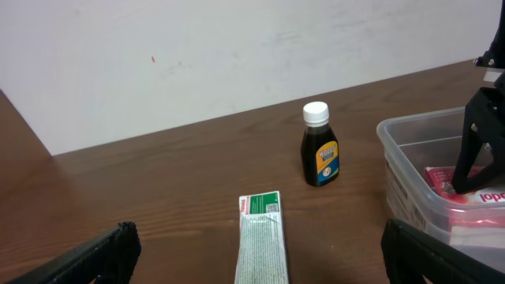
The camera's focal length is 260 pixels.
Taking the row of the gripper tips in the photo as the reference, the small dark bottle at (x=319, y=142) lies above it.
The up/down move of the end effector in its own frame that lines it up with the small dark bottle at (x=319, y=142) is 6.6 centimeters down.
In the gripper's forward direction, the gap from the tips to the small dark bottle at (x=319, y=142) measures 21.2 centimeters.
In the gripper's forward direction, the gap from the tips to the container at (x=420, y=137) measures 17.8 centimeters.
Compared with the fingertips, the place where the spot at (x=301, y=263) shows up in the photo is lower.
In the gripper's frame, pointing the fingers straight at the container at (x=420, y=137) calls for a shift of 17.9 centimeters to the right and 4.3 centimeters down.
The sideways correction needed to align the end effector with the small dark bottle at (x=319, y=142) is 8.1 centimeters to the right.
